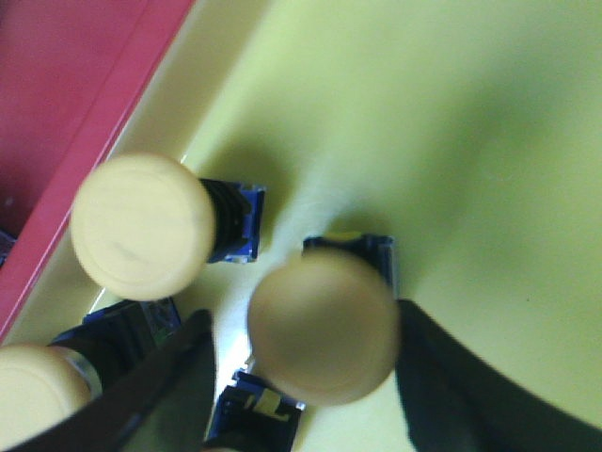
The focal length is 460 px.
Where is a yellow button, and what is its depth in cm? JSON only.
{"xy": [322, 327], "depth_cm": 10.9}
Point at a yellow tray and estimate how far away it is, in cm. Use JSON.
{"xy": [471, 122], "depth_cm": 17.8}
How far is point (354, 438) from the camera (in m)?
0.19
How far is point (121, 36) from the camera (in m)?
0.20
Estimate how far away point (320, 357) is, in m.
0.11
